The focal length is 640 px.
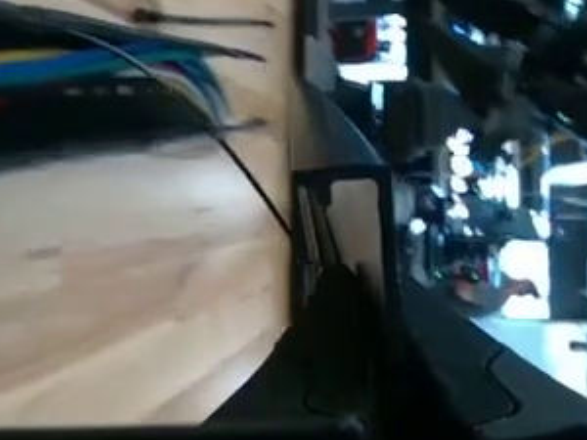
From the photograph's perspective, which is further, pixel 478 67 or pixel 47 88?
pixel 478 67

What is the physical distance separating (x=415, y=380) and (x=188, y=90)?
0.374 metres

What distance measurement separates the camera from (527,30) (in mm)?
477

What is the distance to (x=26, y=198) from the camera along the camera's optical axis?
26.8 centimetres

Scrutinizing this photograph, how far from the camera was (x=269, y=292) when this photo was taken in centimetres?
63.3

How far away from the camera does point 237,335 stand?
21.32 inches

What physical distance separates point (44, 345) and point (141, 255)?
3.78 inches

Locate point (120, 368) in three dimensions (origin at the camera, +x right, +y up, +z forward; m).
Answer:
(-0.093, -0.080, 0.351)

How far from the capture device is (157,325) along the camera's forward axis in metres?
0.395

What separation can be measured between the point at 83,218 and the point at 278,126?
0.364 meters

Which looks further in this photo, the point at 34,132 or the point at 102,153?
the point at 102,153

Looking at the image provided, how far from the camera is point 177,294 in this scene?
0.419m

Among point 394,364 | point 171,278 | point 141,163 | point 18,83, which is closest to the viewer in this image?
point 394,364

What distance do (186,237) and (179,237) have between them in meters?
0.015

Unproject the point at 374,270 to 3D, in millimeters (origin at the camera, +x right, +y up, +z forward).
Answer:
(12, -7, 95)

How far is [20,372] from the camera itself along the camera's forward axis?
270 mm

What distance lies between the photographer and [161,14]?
38.1 centimetres

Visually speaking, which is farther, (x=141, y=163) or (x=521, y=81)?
(x=521, y=81)

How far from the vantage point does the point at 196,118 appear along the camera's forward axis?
1.448 feet

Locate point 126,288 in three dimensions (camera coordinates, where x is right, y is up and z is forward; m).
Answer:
(-0.091, -0.037, 0.355)

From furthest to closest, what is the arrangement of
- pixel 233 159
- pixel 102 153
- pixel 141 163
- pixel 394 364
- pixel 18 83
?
pixel 233 159 → pixel 141 163 → pixel 102 153 → pixel 18 83 → pixel 394 364

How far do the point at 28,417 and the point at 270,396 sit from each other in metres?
0.248

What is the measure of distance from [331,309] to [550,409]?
0.106 ft
